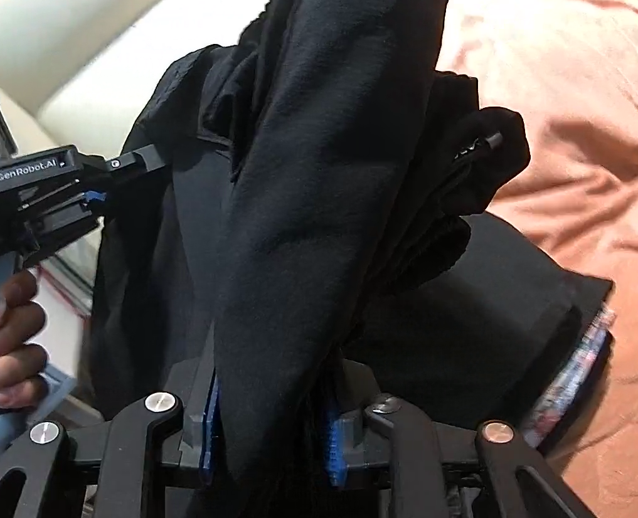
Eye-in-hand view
The actual distance between the pants located at (324, 160) and the point at (186, 485) is close to 7.0 centimetres.
The point at (186, 485) has a depth from the camera of 6.6 centimetres.
The point at (399, 159) appears at a camera distance of 7.9 centimetres.
The range from the camera to the pants located at (324, 160) is 7.7 centimetres.
